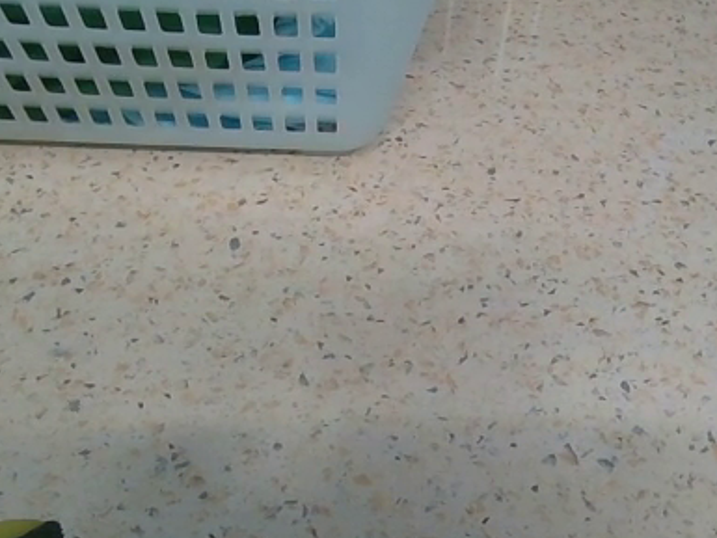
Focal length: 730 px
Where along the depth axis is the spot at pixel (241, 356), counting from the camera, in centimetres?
20.5
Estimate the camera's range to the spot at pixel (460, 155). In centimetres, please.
26.7
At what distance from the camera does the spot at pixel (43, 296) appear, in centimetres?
21.9
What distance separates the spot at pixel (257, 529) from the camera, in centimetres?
17.1
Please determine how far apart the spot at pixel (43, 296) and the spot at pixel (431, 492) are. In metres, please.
0.127
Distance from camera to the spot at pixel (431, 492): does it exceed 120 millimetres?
Yep.
